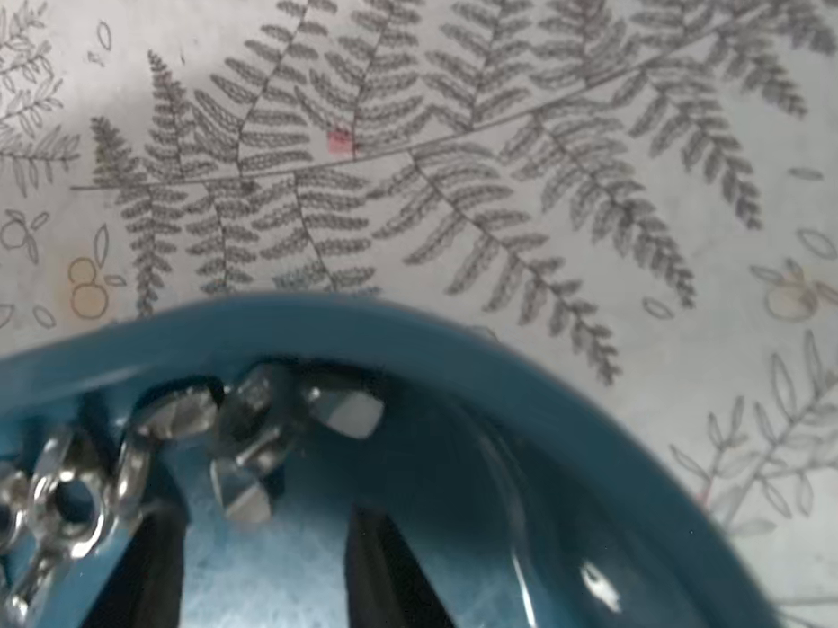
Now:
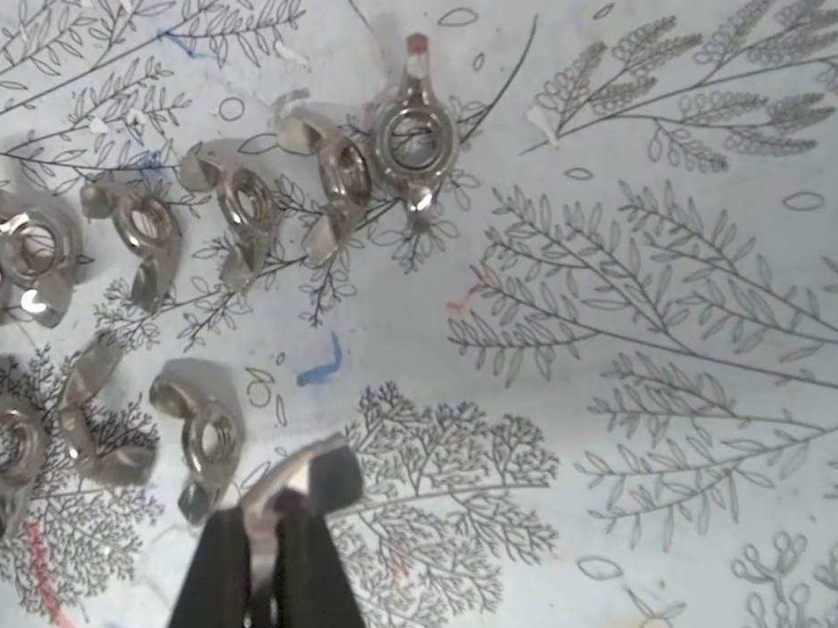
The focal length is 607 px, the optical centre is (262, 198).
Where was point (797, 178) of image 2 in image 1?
out of view
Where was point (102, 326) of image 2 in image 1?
out of view
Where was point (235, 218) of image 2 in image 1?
out of view
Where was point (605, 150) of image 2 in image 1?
out of view
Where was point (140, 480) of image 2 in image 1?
out of view
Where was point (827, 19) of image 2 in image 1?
out of view
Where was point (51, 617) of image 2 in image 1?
out of view
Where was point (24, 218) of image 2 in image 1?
out of view
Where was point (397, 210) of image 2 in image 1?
out of view
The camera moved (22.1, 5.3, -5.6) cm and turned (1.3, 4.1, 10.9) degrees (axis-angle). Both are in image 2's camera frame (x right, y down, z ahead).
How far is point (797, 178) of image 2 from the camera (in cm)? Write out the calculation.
In image 1: out of view, so can't triangulate
Estimated depth: about 13.5 cm
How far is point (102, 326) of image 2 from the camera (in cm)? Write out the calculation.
In image 1: out of view, so can't triangulate
Estimated depth: about 15.7 cm
